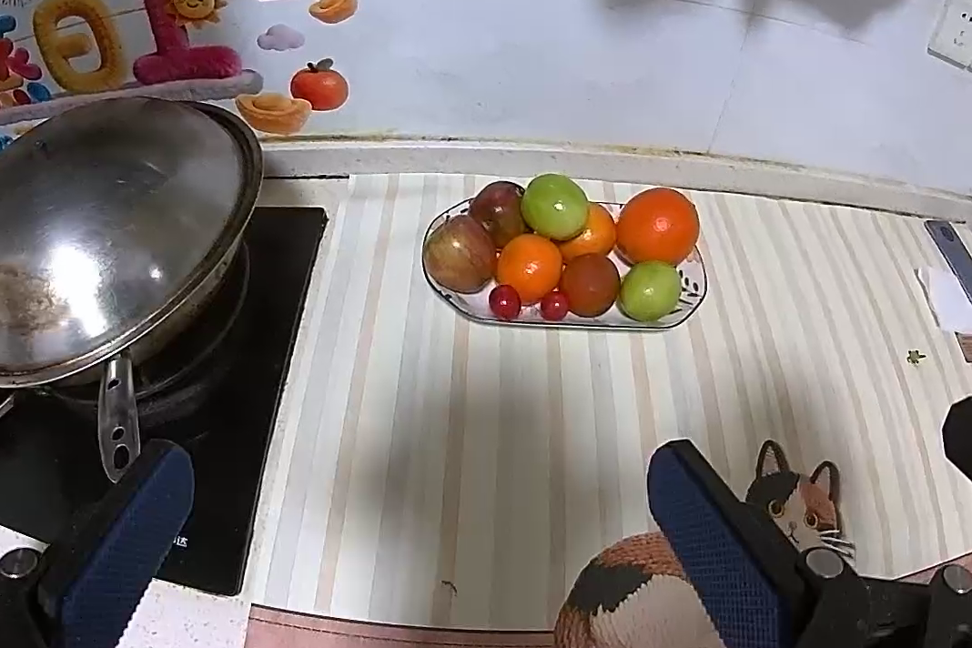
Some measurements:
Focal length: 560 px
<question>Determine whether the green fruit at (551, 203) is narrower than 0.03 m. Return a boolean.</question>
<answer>False</answer>
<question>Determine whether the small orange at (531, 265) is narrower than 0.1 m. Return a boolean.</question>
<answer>True</answer>
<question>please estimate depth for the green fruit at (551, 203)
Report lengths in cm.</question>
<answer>Roughly 46.3 cm.</answer>
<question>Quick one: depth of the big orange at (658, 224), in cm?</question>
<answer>Roughly 47.7 cm.</answer>
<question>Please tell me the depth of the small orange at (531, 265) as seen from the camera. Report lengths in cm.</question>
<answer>46.8 cm or so.</answer>
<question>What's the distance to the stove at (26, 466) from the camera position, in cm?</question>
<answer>Depth: 40.4 cm.</answer>
